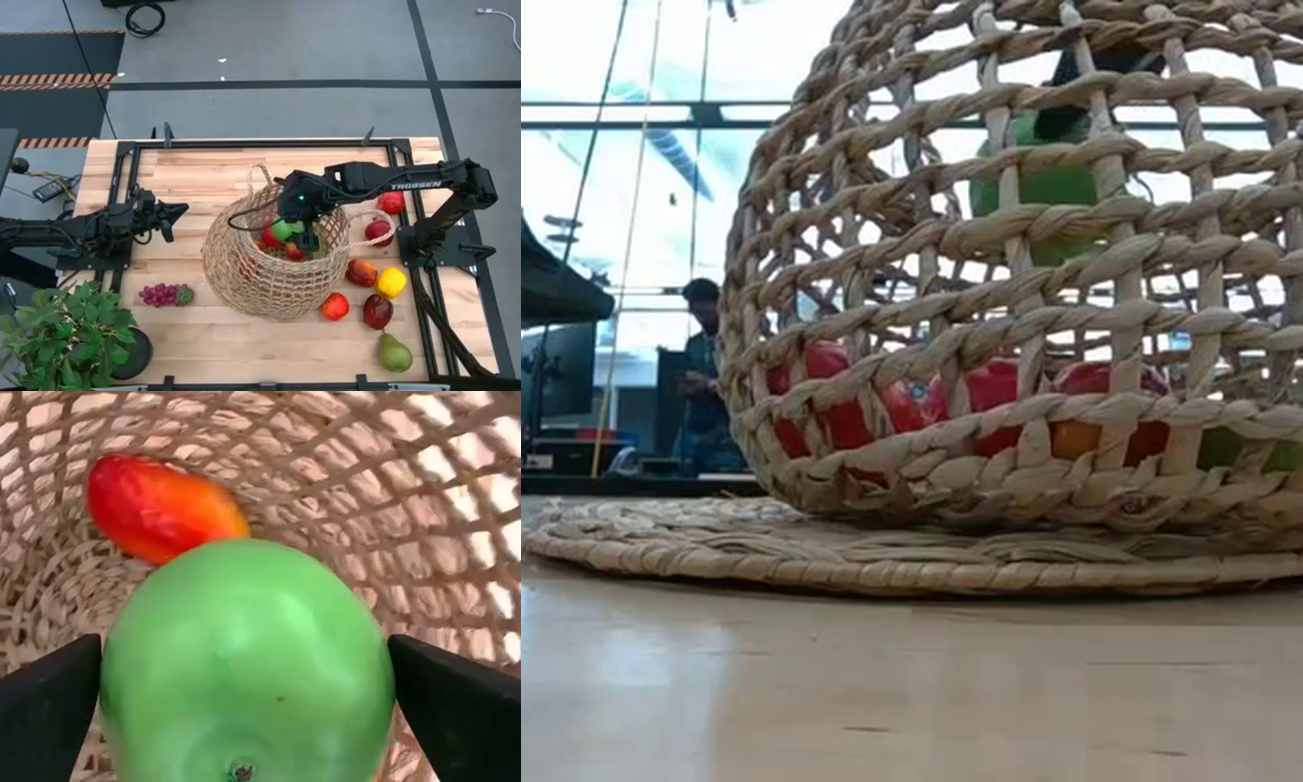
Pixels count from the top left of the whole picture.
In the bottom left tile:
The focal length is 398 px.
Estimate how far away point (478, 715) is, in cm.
7.4
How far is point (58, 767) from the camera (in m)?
0.082
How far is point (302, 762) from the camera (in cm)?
8.3
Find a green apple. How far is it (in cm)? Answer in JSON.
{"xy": [246, 669], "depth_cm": 8.2}
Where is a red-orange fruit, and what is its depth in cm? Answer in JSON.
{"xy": [160, 509], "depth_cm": 24.2}
